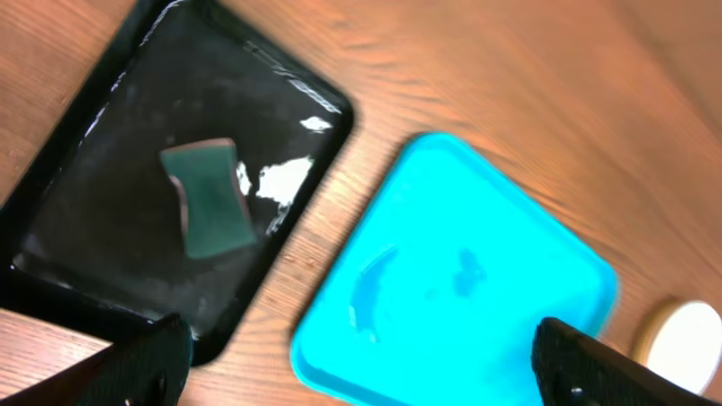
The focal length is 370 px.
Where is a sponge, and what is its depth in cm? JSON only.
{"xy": [199, 162], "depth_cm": 31.3}
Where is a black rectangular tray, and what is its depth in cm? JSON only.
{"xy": [192, 82], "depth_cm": 31.2}
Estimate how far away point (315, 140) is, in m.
0.357
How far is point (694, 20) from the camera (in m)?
0.465
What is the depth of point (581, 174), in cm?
49.6
